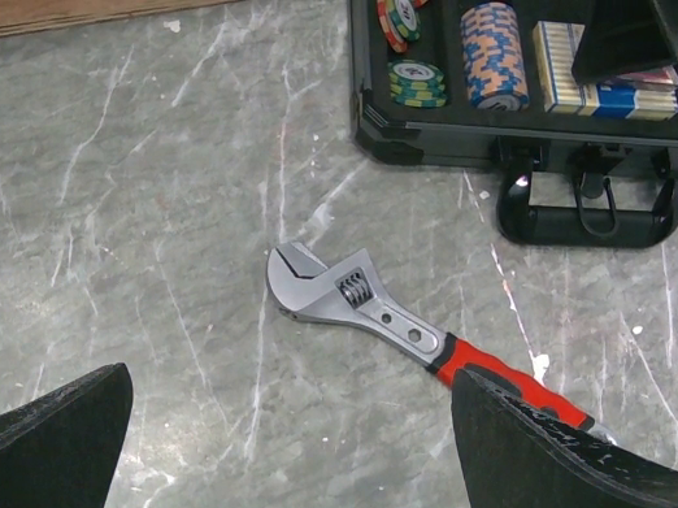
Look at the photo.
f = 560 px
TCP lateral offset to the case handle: Right 17.0 centimetres
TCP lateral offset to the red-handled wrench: Right 2.1 centimetres
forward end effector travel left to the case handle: 20.7 centimetres
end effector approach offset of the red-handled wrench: 15.3 centimetres
